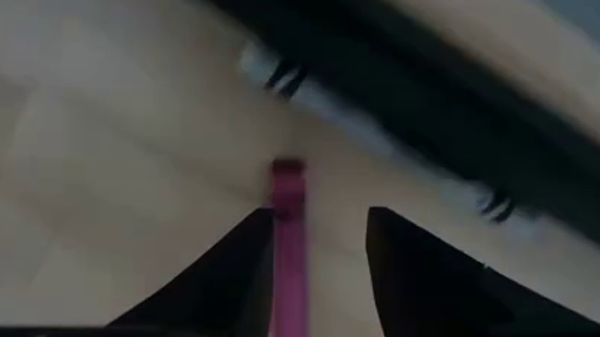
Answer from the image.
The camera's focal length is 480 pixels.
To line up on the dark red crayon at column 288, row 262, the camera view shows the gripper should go down.
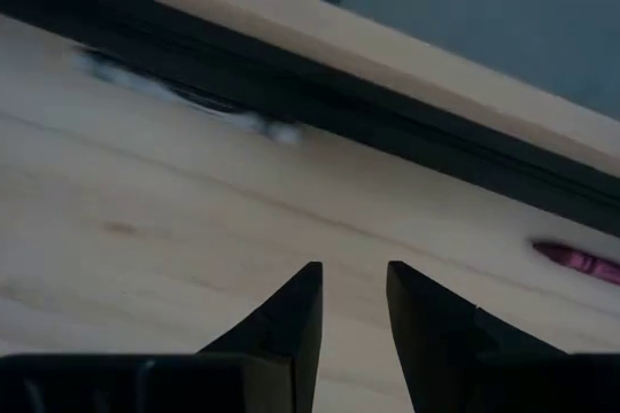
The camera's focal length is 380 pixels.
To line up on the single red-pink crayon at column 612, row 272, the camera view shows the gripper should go down.
